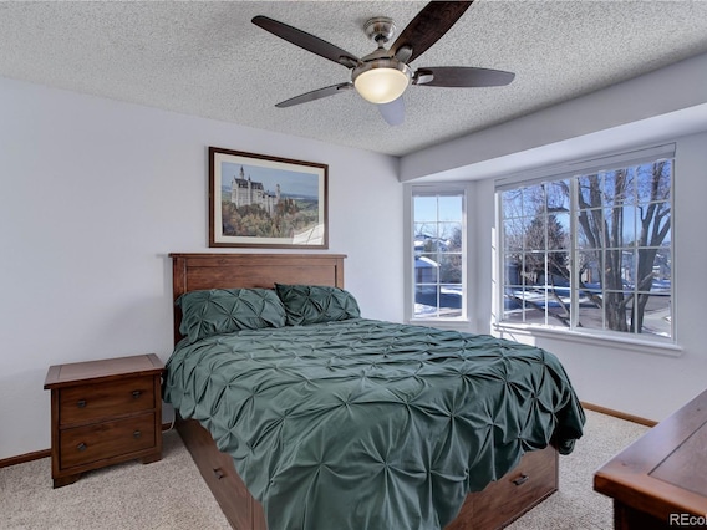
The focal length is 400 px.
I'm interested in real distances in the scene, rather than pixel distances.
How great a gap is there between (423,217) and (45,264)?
3622 millimetres

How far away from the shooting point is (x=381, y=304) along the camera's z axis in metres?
4.49

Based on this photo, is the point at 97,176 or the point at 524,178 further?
the point at 524,178

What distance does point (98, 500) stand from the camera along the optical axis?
216cm

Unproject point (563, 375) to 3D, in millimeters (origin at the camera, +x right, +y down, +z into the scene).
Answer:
(1129, 593, 2146)

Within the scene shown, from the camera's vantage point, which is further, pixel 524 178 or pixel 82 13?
pixel 524 178

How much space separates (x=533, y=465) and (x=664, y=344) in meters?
1.88

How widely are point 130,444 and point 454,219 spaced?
3784 mm

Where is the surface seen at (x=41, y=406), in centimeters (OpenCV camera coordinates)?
(-210, 95, 268)

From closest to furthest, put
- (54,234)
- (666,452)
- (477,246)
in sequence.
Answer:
1. (666,452)
2. (54,234)
3. (477,246)

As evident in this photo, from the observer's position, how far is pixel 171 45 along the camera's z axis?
7.33 feet

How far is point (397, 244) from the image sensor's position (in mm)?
4642

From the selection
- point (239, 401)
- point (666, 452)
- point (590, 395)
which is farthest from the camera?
point (590, 395)

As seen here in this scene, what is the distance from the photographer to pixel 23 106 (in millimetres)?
2642

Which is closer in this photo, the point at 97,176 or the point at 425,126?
the point at 97,176

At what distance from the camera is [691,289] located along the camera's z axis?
3.00m

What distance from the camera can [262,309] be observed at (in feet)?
10.1

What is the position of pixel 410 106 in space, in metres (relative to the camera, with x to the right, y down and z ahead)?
(0.45, -1.25, 3.13)

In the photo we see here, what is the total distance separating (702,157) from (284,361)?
130 inches

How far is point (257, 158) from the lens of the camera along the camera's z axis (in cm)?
359

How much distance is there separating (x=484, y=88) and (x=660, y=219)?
182cm

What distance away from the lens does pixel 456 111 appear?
324 centimetres

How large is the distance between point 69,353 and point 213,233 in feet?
4.38
